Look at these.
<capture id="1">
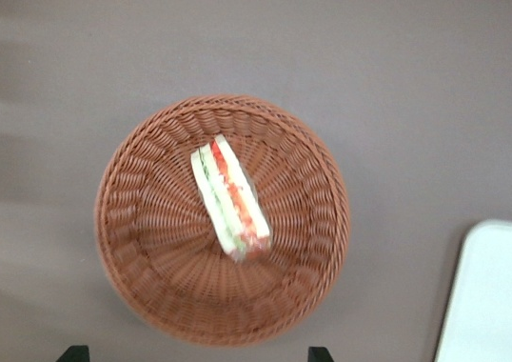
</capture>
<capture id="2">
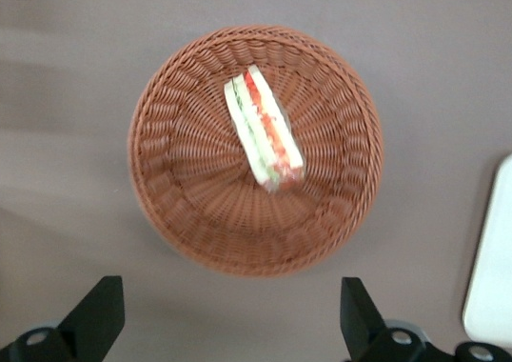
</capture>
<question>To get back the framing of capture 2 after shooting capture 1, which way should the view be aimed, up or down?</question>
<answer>down</answer>
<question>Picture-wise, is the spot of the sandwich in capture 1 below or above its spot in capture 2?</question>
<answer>below</answer>
